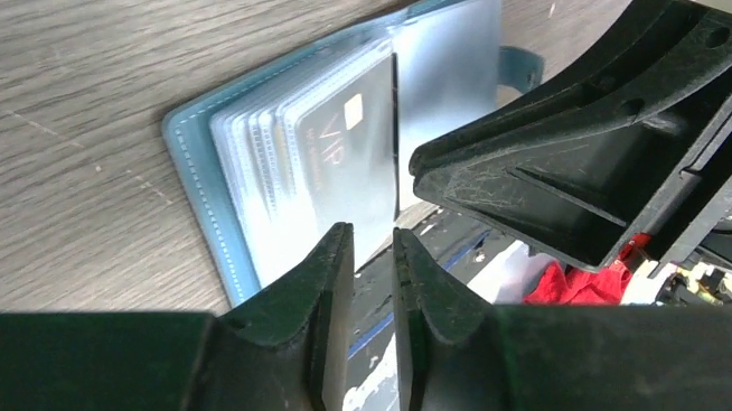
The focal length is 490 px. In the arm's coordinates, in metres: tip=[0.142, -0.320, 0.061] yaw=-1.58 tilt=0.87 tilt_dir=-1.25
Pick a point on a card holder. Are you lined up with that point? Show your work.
Card holder: at (241, 147)
Spot straight below the gripper: (310, 196)
Gap right in the picture: about -0.017 m
Gap up in the picture: about 0.024 m
Picture right, in the arm's axes = (cos(yaw), sin(yaw)) = (cos(-1.58), sin(-1.58)) = (-0.009, -1.000)
Picture up, in the arm's axes = (-sin(yaw), cos(yaw)) = (1.000, -0.009)
Move = gap right * picture right + gap up * picture up = -0.017 * (-0.009, -1.000) + 0.024 * (1.000, -0.009) = (0.024, 0.017) m
Target = tip + move = (0.142, -0.320) + (0.024, 0.017) = (0.166, -0.303) m
Length of the move = sqrt(0.024^2 + 0.017^2) = 0.029 m
Lined up (within 0.02 m)? 0.029 >= 0.02, so no
